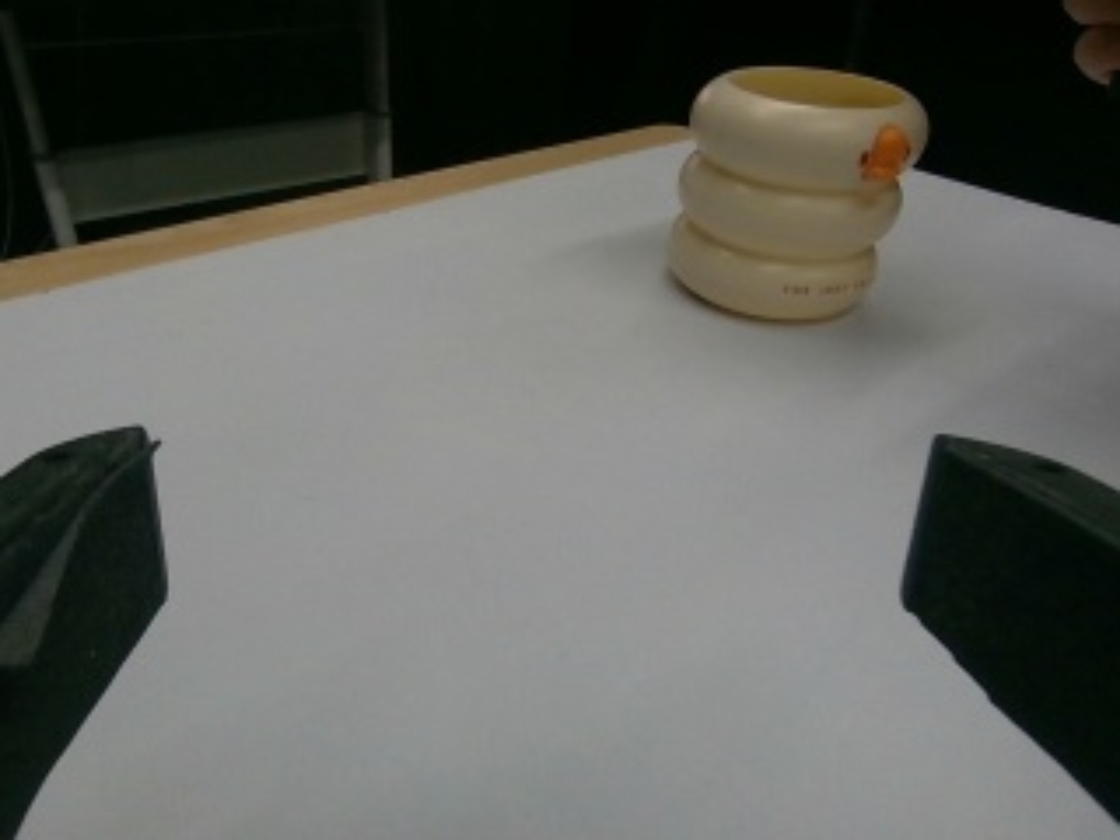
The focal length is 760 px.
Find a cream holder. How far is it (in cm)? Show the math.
Pixel: (806, 131)
Endpoints: (680, 172), (897, 212)
Size in pixels = sqrt((897 - 680)^2 + (212 - 172)^2) = 221 px
True size: about 9.7 cm
Distance from the camera = focal length * true size / size in pixels = 760 * 9.7 / 221 = 33.4 cm
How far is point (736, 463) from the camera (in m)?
0.280
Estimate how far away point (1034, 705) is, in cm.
7.2
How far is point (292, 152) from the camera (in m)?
1.742
